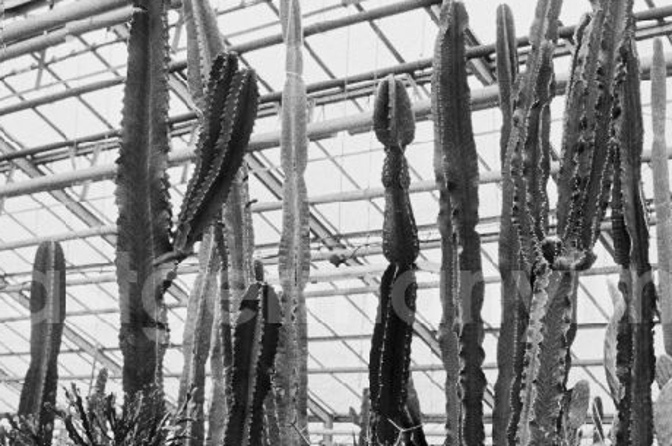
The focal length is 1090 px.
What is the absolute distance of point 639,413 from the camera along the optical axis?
219 centimetres

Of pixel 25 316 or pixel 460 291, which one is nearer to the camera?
pixel 460 291

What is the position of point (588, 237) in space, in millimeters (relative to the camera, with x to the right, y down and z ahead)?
(482, 26, 2064)

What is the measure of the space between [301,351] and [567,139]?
0.69 meters

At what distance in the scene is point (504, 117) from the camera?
233cm

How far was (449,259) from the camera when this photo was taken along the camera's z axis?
7.09 feet

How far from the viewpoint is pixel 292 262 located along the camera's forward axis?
227cm

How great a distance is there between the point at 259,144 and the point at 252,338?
19.0ft

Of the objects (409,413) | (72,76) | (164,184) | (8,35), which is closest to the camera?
(164,184)

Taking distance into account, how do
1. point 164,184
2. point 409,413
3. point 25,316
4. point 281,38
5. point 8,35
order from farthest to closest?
1. point 25,316
2. point 281,38
3. point 8,35
4. point 409,413
5. point 164,184

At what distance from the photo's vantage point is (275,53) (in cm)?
1003

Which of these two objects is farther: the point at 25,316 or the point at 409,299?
the point at 25,316

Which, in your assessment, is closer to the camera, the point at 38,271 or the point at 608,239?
the point at 38,271

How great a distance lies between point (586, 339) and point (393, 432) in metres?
9.96

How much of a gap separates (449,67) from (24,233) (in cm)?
1261

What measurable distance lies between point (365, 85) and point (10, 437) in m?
7.84

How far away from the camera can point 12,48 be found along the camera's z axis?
8.08 meters

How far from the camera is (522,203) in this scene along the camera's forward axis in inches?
83.3

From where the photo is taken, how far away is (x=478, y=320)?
6.95ft

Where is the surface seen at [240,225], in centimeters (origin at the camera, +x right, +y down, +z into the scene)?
(-18, 1, 218)

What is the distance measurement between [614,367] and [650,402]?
419 mm

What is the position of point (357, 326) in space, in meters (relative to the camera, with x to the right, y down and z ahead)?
(0.25, 1.22, 12.90)

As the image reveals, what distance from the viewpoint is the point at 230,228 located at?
2163 mm
